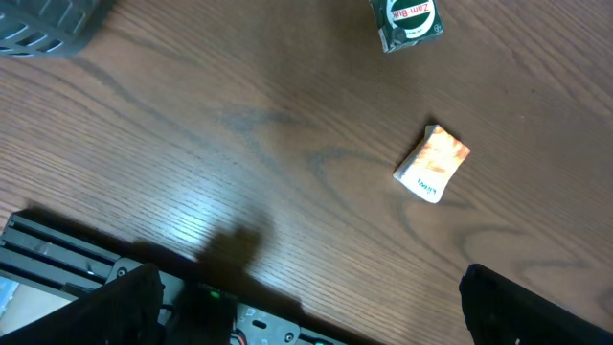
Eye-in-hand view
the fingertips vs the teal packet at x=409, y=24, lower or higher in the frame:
lower
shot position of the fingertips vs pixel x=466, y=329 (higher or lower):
higher
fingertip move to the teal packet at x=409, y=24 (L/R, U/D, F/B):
right 10.6cm, up 6.9cm, forward 28.8cm
